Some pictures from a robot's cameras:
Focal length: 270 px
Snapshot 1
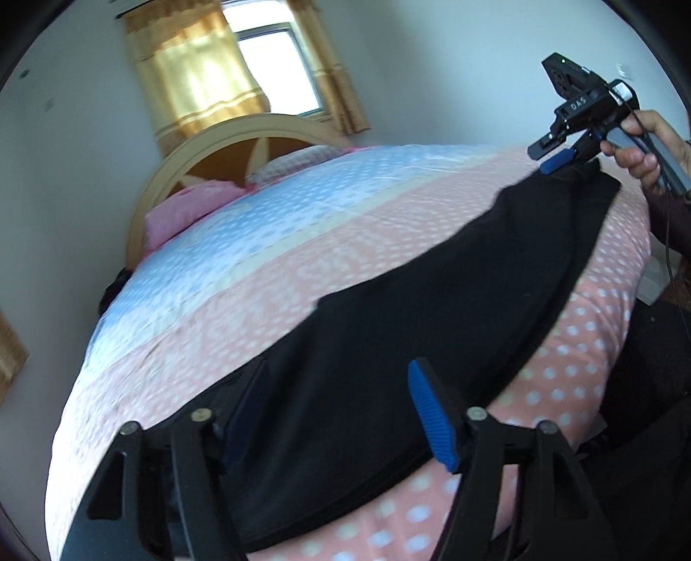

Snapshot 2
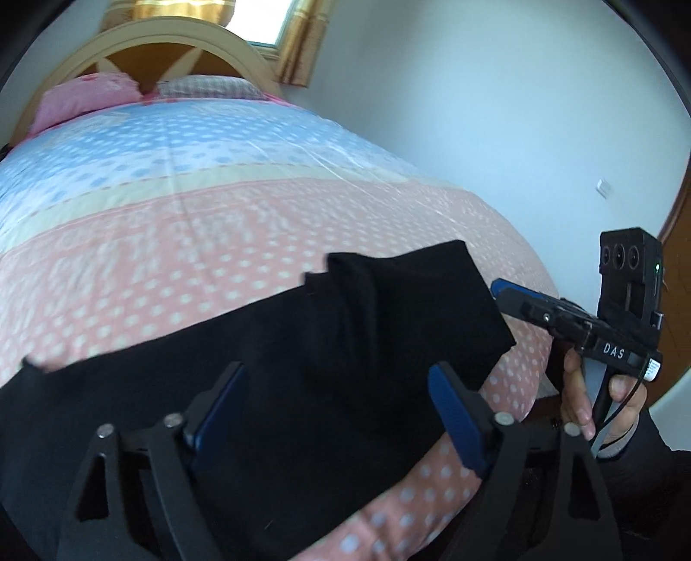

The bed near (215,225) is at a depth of 25.3 centimeters.
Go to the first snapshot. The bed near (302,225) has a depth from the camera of 53.7 centimeters.
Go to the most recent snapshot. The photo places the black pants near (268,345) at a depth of 16.6 centimeters.
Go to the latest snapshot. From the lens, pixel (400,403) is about 16.3 centimeters away.
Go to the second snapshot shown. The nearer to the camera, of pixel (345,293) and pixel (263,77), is pixel (345,293).
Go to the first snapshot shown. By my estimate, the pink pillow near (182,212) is 116.9 centimeters from the camera.
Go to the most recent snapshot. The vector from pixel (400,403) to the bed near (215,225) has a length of 24.3 centimeters.
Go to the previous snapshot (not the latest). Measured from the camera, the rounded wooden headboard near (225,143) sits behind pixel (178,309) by 103.9 centimeters.
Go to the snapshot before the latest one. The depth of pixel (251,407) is 8.8 centimeters.
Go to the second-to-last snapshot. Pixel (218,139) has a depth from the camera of 142.9 centimeters.
